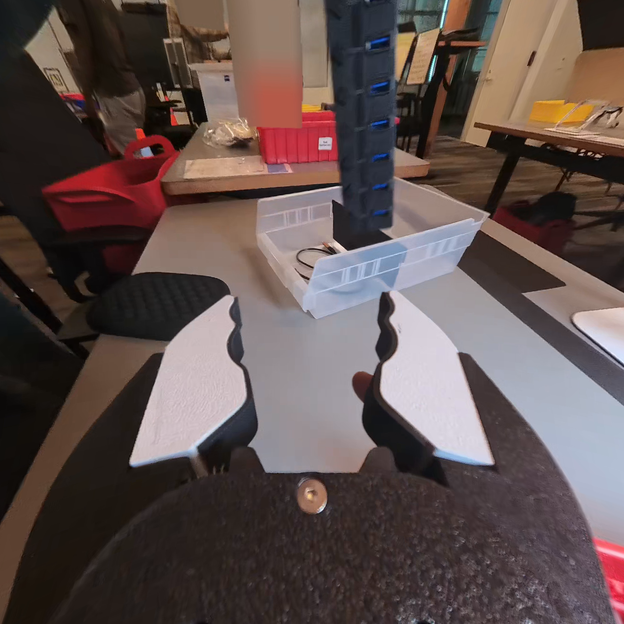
From where the picture was taken, the black padded mat seen at (x=158, y=303) is about 361 millimetres away.
The direct distance between the red tote seen at (x=111, y=192) and point (x=607, y=202) works out to 4007 millimetres.
The range from the camera to the black hub seen at (x=366, y=118) is 212 millimetres.
Depth-wise, of point (x=379, y=408) and the red tote seen at (x=111, y=192), the nearer is point (x=379, y=408).
Seen from the camera, point (x=175, y=58) lies at a depth of 2181 millimetres.
The segment joining the black padded mat seen at (x=158, y=303) and point (x=588, y=42) has a length of 2283 millimetres.
The camera depth at point (x=588, y=42) is 1306 millimetres.
